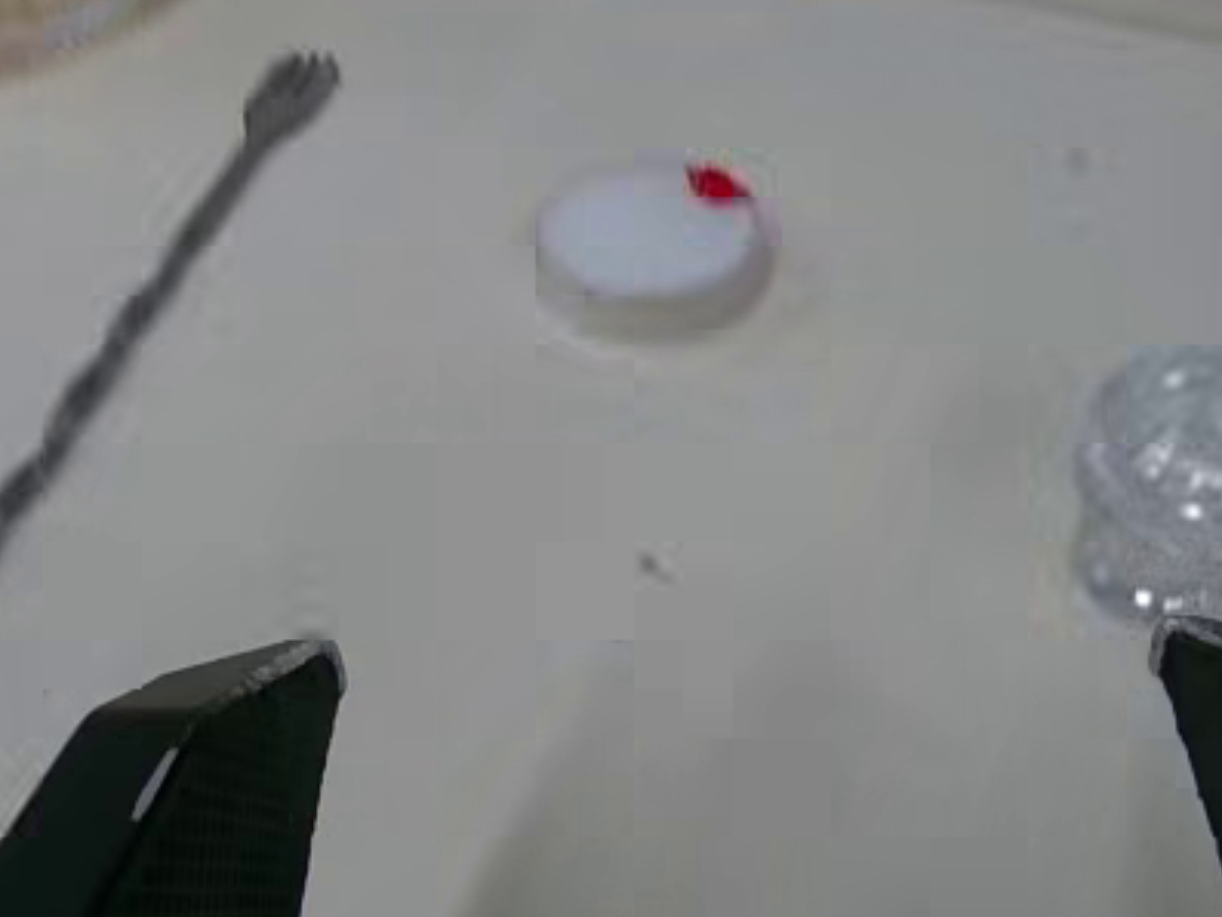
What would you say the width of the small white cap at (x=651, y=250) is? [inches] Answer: 1.6 inches
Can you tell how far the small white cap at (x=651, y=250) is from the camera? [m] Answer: 0.212 metres
